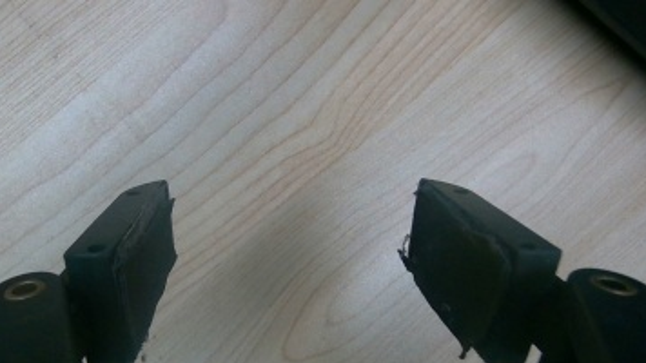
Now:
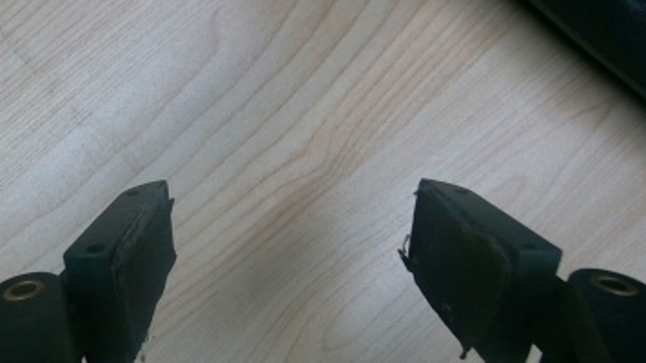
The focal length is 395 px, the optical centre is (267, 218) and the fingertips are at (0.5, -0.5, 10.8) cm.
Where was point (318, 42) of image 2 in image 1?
[328, 12]
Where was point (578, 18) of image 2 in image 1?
out of view
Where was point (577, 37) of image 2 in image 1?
[596, 8]
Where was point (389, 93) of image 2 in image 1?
[399, 66]
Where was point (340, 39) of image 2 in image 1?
[350, 9]
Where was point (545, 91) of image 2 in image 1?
[559, 66]
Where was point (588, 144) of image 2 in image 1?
[601, 121]
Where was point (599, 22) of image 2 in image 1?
out of view
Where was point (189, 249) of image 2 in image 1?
[191, 220]
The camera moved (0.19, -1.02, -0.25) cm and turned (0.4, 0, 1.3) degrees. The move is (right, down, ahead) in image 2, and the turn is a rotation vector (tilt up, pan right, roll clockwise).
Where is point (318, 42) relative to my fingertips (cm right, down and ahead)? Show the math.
In image 1: (328, 12)
Lens distortion: small
With the camera's turn undone = (328, 12) rotated by (-0.4, 0, -1.3) degrees = (323, 14)
Disparity in y = 14 − 42 = -28 px
Pixels from centre = 14 − 218 = -204 px
Depth = (focal length × move down − pixels from centre × move ahead) / disparity = (395 × (-1.02) − (-204) × (-0.25)) / (-28) = (-402.9 − 51) / (-28) = -453.9 / (-28) = 16.2 cm
Right of the camera = (x − centre x) × depth / focal length = (318 − 267) × 16.2 / 395 = 2.1 cm
Down from the camera = (y − centre y) × depth / focal length = (42 − 218) × 16.2 / 395 = -7.2 cm
From the fingertips = (right, down, depth) − fingertips = (2.1, -7.2, 16.2) − (0.5, -0.5, 10.8) = (1.6, -6.7, 5.4) cm
Between the fingers? no
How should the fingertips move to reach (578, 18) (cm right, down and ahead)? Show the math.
In image 1: out of view, so can't triangulate
Depth by eye ≈ 14.4 cm
Right of the camera ≈ 11.5 cm
Down from the camera ≈ -7.3 cm
From the fingertips = (right, down, depth) − fingertips = (11.5, -7.3, 14.4) − (0.5, -0.5, 10.8) = (11.0, -6.8, 3.6) cm
Between the fingers? no
